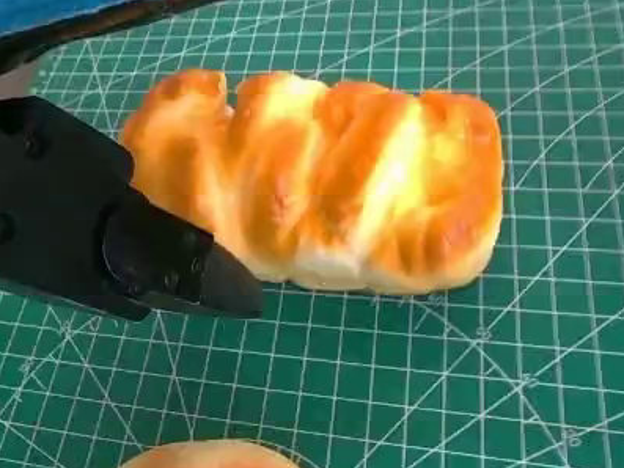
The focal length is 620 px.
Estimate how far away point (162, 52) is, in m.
0.254
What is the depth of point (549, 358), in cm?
16.0
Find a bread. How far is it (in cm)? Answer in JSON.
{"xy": [349, 184], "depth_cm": 15.1}
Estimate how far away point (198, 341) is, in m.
0.183
